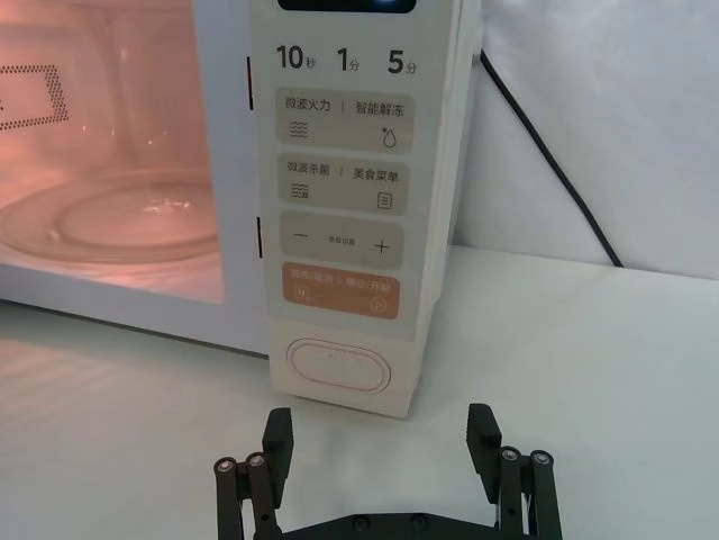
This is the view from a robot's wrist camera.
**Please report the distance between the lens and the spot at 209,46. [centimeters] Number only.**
17.9

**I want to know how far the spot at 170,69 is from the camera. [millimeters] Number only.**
491

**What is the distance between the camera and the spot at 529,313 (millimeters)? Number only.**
373

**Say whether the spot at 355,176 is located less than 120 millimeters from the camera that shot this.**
Nope

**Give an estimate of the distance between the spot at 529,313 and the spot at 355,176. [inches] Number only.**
9.8

